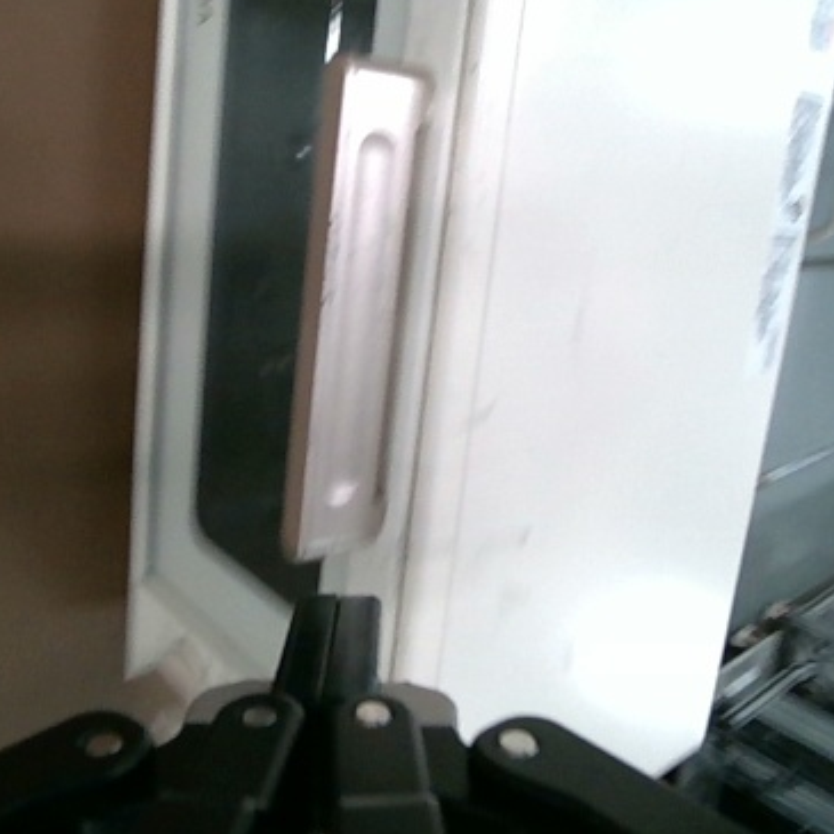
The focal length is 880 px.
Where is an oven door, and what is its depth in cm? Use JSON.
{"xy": [250, 236], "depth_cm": 31.4}
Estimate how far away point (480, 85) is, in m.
0.23
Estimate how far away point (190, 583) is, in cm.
35.7
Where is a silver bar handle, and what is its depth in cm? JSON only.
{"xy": [350, 307], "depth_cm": 23.1}
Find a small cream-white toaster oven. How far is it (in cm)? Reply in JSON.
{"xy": [624, 279], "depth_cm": 28.1}
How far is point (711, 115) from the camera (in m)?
0.29
